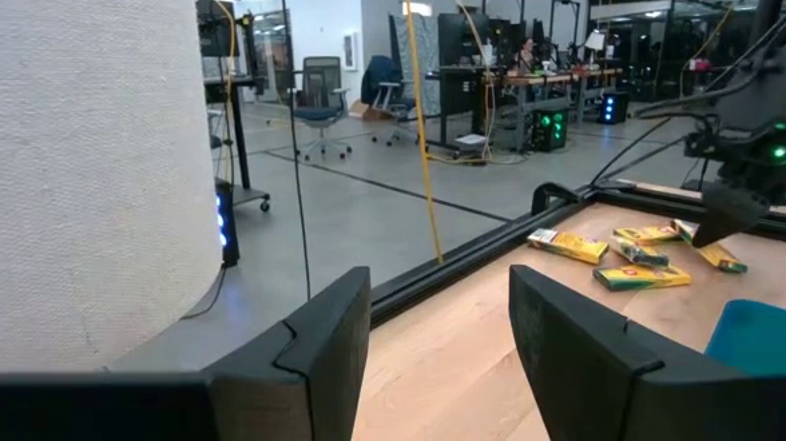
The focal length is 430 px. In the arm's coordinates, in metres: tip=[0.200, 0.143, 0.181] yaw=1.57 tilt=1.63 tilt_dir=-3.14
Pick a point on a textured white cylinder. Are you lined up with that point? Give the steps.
Textured white cylinder: at (94, 245)
Spot straight below the gripper: below the picture
Gap right in the picture ≈ -0.103 m
Gap up in the picture ≈ 0.022 m
Picture right, in the arm's axes = (cos(yaw), sin(yaw)) = (cos(1.57), sin(1.57)) = (0.001, 1.000)
Picture up, in the arm's axes = (-sin(yaw), cos(yaw)) = (-1.000, 0.001)
Move = gap right · picture right + gap up · picture up = -0.103 · (0.001, 1.000) + 0.022 · (-1.000, 0.001) = (-0.022, -0.103) m
Target = tip + move = (0.200, 0.143) + (-0.022, -0.103) = (0.178, 0.040) m
Length of the move = √((-0.022)² + (-0.103)²) = 0.105 m
Lined up (within 0.02 m)? 0.105 ≥ 0.02, so no
